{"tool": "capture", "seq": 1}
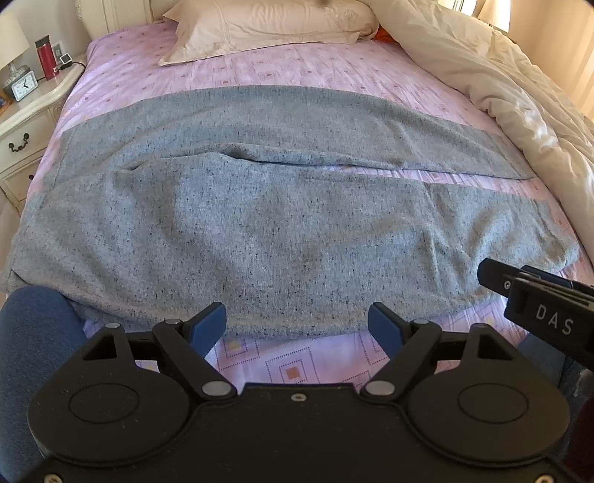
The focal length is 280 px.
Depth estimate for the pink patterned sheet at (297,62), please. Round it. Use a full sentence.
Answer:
From the viewpoint of this photo, the pink patterned sheet at (297,62) is 19 inches away.
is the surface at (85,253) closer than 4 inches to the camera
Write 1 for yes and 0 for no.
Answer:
0
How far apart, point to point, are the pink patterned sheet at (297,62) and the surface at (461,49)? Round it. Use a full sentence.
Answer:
The pink patterned sheet at (297,62) and the surface at (461,49) sit about 17 inches from each other.
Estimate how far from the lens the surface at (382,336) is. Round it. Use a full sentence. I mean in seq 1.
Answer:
By my estimate, the surface at (382,336) is 5 inches from the camera.
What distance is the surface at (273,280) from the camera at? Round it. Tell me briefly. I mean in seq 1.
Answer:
The surface at (273,280) is at a depth of 9 inches.
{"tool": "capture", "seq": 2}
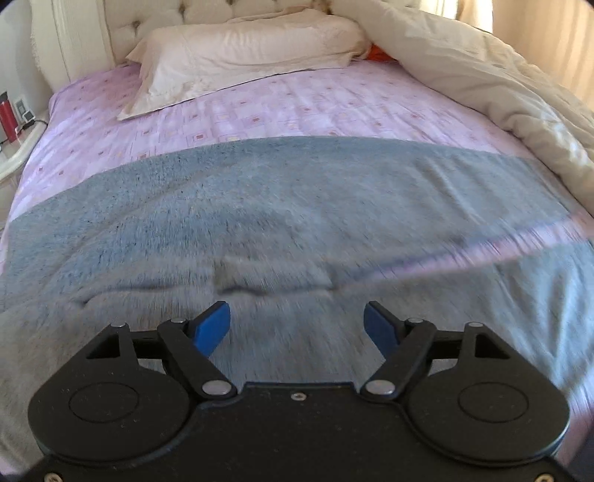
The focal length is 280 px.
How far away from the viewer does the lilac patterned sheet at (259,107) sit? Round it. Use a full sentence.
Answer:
The z-distance from the camera to the lilac patterned sheet at (259,107) is 15 inches.
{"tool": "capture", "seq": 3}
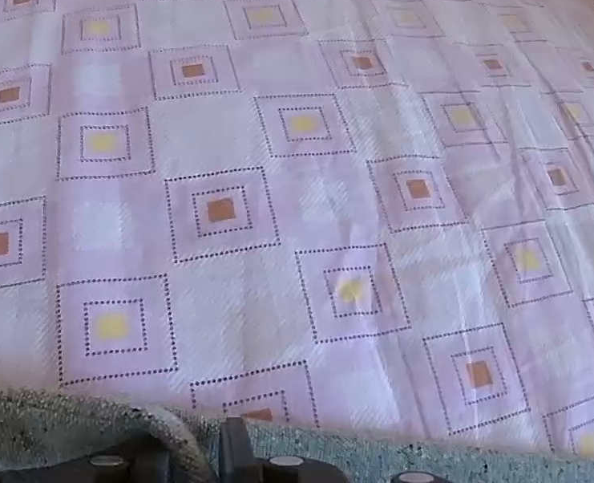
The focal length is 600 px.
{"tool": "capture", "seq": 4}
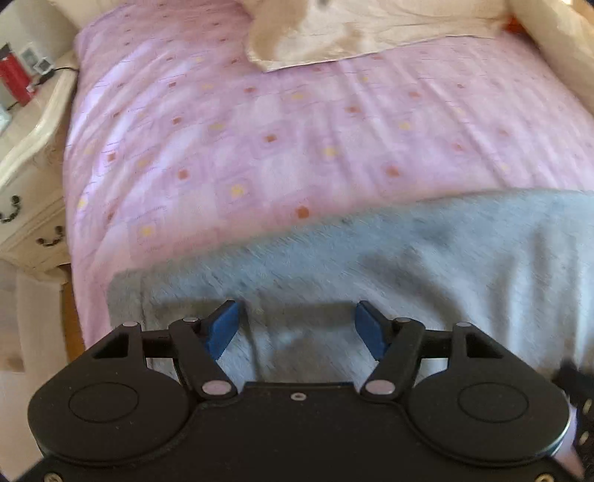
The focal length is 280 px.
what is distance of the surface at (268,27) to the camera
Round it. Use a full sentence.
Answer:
The camera sees the surface at (268,27) at a depth of 11 inches.
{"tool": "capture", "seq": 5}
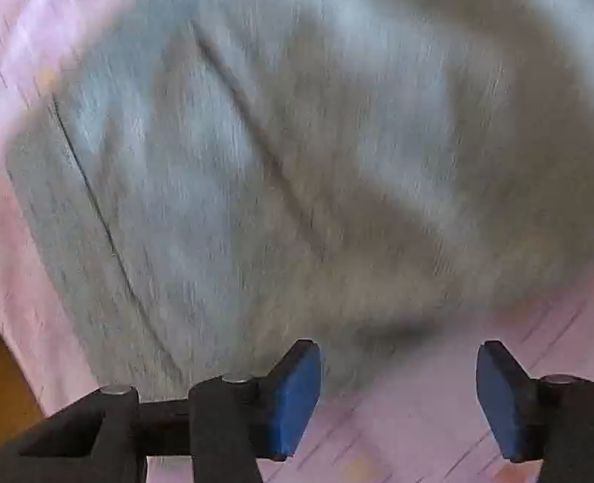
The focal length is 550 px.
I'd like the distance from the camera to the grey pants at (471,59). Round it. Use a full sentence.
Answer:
In camera coordinates, the grey pants at (471,59) have a depth of 6 inches.
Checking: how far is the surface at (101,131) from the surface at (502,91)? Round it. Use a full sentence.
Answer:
The 3D distance between the surface at (101,131) and the surface at (502,91) comes to 6 inches.
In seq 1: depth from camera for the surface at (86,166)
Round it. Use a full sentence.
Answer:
The range from the camera to the surface at (86,166) is 11 inches.
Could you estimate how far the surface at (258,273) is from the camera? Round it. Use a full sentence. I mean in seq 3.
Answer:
The distance from the camera to the surface at (258,273) is 8 inches.
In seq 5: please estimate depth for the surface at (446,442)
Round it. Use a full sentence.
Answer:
The photo places the surface at (446,442) at a depth of 7 inches.
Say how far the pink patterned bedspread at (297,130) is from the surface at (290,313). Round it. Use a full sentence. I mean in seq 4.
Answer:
The segment joining the pink patterned bedspread at (297,130) and the surface at (290,313) has a length of 6 inches.
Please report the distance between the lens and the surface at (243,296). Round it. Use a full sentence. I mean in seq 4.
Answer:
The surface at (243,296) has a depth from the camera of 6 inches.
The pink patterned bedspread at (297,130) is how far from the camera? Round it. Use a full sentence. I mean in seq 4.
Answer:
The distance between the camera and the pink patterned bedspread at (297,130) comes out to 9 inches.
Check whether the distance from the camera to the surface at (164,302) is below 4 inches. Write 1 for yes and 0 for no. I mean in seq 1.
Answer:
0
